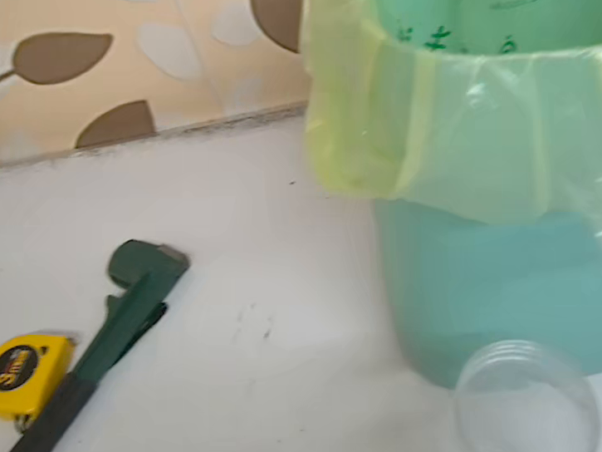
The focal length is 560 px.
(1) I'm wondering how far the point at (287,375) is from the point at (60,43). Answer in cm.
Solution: 40.0cm
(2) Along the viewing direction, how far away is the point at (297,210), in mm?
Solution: 516mm
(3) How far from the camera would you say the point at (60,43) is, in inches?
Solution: 22.7in
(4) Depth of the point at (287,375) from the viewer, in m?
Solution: 0.412m
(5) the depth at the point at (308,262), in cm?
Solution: 47.4cm
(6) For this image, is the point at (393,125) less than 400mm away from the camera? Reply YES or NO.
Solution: YES
